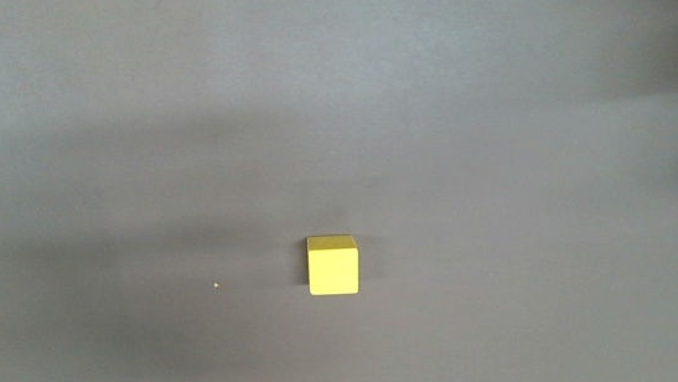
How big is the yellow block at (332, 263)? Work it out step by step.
Actual size ≈ 6.2 cm
Endpoints: (332, 236), (334, 294)
Size in pixels = √((334 − 332)² + (294 − 236)²) = 58 px
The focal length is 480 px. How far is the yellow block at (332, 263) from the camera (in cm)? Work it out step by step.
Distance = focal length × actual size ÷ size in pixels = 480 × 6.2 ÷ 58 = 51.3 cm
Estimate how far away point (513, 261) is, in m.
0.537
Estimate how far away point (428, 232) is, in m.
0.527
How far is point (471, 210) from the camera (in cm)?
51.9
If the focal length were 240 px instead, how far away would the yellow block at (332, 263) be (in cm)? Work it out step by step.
Distance = focal length × actual size ÷ size in pixels = 240 × 6.2 ÷ 58 = 25.7 cm
